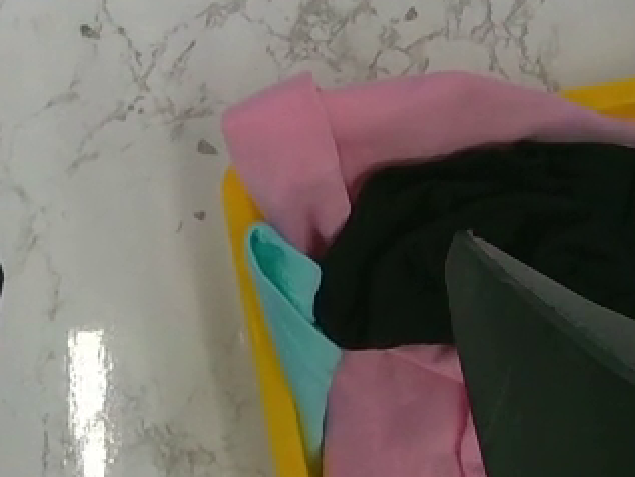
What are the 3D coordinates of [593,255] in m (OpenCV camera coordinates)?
(0.109, 0.006, 0.328)

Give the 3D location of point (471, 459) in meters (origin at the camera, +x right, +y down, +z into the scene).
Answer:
(0.061, 0.088, 0.334)

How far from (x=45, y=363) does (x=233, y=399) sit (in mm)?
89

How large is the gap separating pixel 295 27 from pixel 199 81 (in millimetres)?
57

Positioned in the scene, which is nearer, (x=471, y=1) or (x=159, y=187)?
(x=159, y=187)

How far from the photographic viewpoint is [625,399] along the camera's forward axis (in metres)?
0.09

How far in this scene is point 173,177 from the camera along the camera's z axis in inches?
14.87

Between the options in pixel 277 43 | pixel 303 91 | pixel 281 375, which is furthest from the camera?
pixel 277 43

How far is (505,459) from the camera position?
0.13 metres

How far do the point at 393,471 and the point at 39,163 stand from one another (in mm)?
214

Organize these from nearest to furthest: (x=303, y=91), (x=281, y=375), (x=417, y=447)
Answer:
(x=303, y=91) < (x=281, y=375) < (x=417, y=447)

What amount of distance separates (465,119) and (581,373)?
219mm

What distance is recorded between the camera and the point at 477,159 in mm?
327

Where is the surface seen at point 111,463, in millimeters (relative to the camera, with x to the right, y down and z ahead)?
(-94, 102, 356)

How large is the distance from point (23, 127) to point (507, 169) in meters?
0.23

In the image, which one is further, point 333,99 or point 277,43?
point 277,43

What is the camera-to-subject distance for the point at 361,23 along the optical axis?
40.1cm

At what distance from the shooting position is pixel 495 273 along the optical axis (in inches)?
5.18

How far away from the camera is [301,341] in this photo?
0.984ft

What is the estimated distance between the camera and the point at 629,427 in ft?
0.29

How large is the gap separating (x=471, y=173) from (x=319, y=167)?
2.91 inches

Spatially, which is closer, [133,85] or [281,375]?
[281,375]

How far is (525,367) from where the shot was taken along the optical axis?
11.8cm
